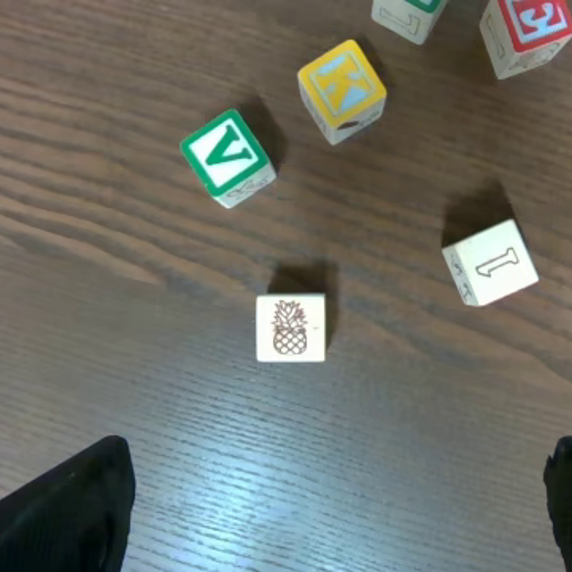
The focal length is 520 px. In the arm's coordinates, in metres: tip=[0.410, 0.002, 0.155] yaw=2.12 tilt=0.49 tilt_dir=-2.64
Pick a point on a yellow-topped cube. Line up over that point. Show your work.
Yellow-topped cube: pixel (343, 94)
Going straight down, the gripper lands at: (325, 364)
Offset right in the picture ≈ 0.007 m
Offset up in the picture ≈ 0.124 m
Picture right, in the arm's axes = (cos(yaw), sin(yaw)) = (cos(2.12), sin(2.12)) = (-0.522, 0.853)
Picture up, in the arm's axes = (-sin(yaw), cos(yaw)) = (-0.853, -0.522)
Move = offset right × picture right + offset up × picture up = 0.007 × (-0.522, 0.853) + 0.124 × (-0.853, -0.522) = (-0.109, -0.059) m
New position = tip + move = (0.410, 0.002) + (-0.109, -0.059) = (0.301, -0.057) m
Length of the move = √((-0.109)² + (-0.059)²) = 0.124 m
Lined up before the move (within 0.02 m)? 0.124 ≥ 0.02, so no
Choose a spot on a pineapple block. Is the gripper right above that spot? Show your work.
Pineapple block: pixel (288, 312)
Going straight down, the gripper lands at: (325, 364)
Offset right in the picture ≈ -0.017 m
Offset up in the picture ≈ 0.027 m
Picture right, in the arm's axes = (cos(yaw), sin(yaw)) = (cos(2.12), sin(2.12)) = (-0.522, 0.853)
Picture up, in the arm's axes = (-sin(yaw), cos(yaw)) = (-0.853, -0.522)
Move = offset right × picture right + offset up × picture up = -0.017 × (-0.522, 0.853) + 0.027 × (-0.853, -0.522) = (-0.014, -0.029) m
New position = tip + move = (0.410, 0.002) + (-0.014, -0.029) = (0.396, -0.027) m
Length of the move = √((-0.014)² + (-0.029)²) = 0.032 m
Lined up (within 0.02 m)? 0.032 ≥ 0.02, so no
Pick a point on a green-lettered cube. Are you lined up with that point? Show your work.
Green-lettered cube: pixel (224, 153)
Going straight down, the gripper lands at: (325, 364)
Offset right in the picture ≈ -0.046 m
Offset up in the picture ≈ 0.097 m
Picture right, in the arm's axes = (cos(yaw), sin(yaw)) = (cos(2.12), sin(2.12)) = (-0.522, 0.853)
Picture up, in the arm's axes = (-sin(yaw), cos(yaw)) = (-0.853, -0.522)
Move = offset right × picture right + offset up × picture up = -0.046 × (-0.522, 0.853) + 0.097 × (-0.853, -0.522) = (-0.059, -0.090) m
New position = tip + move = (0.410, 0.002) + (-0.059, -0.090) = (0.351, -0.088) m
Length of the move = √((-0.059)² + (-0.090)²) = 0.108 m
Lined up (within 0.02 m)? 0.108 ≥ 0.02, so no
